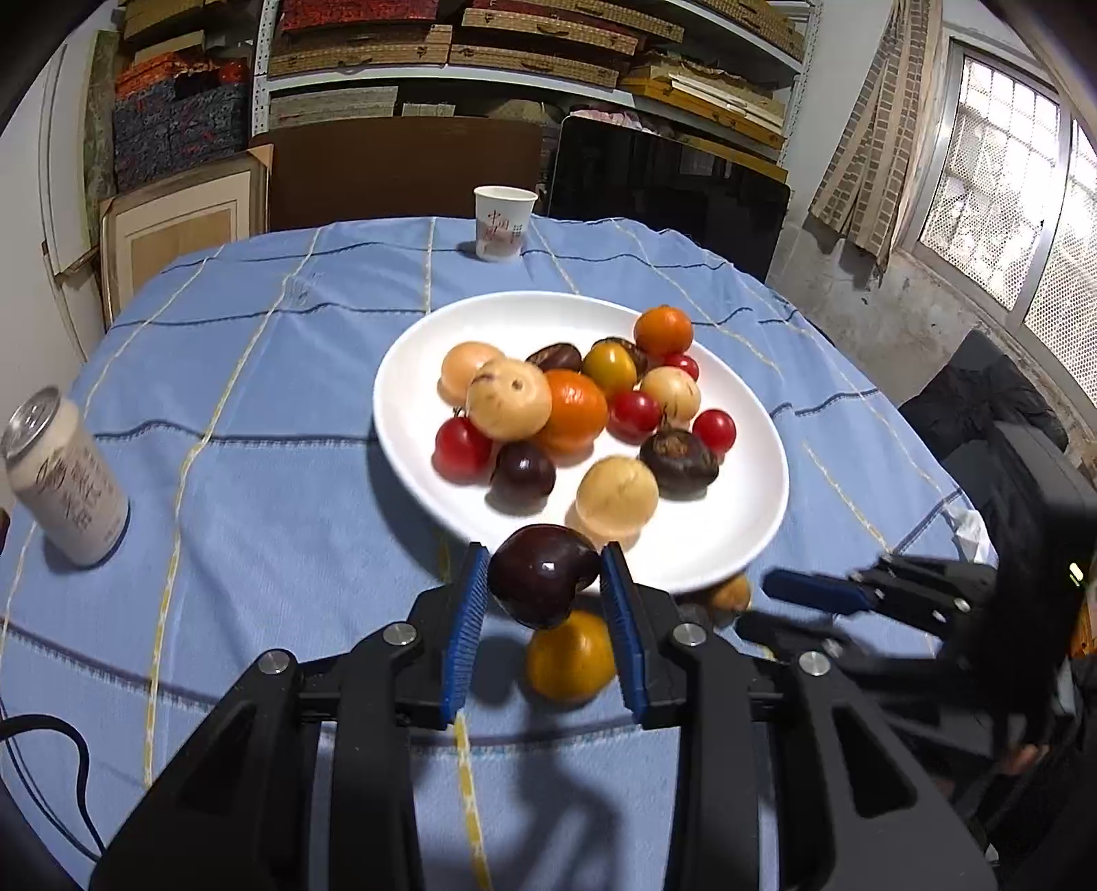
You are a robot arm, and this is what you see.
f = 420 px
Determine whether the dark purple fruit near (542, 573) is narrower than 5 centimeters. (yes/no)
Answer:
Yes.
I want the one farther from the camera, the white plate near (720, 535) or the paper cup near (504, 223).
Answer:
The paper cup is deeper.
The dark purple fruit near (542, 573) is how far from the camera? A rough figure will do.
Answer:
Close to 11 centimeters.
